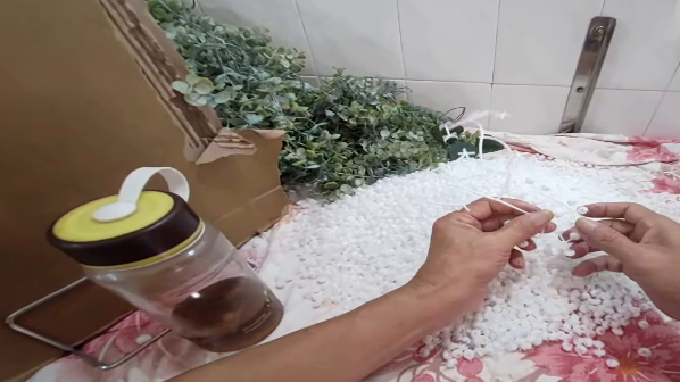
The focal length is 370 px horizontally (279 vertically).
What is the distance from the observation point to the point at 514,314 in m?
0.30

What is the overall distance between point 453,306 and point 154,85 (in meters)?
0.32

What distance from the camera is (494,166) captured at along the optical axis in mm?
470

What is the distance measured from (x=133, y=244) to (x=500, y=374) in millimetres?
282

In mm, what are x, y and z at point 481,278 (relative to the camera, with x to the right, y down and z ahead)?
(101, 87, 254)

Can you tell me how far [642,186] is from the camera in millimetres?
430

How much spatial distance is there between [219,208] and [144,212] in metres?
0.17

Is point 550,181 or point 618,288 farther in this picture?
point 550,181

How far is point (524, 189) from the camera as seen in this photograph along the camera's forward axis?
0.40m

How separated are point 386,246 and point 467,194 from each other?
125mm

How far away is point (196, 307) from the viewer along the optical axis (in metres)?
0.37

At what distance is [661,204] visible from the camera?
14.38 inches

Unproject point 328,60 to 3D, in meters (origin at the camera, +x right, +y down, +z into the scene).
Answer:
(-0.010, -0.277, 0.647)

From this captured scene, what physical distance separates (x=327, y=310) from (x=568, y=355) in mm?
229

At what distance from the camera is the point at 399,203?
44.6cm

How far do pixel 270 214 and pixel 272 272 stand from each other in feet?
0.34

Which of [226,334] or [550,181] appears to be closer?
[226,334]

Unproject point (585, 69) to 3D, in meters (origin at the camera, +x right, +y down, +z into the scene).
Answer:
(0.380, -0.262, 0.504)

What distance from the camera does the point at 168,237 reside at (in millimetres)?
279

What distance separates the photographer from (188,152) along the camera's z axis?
0.40 m
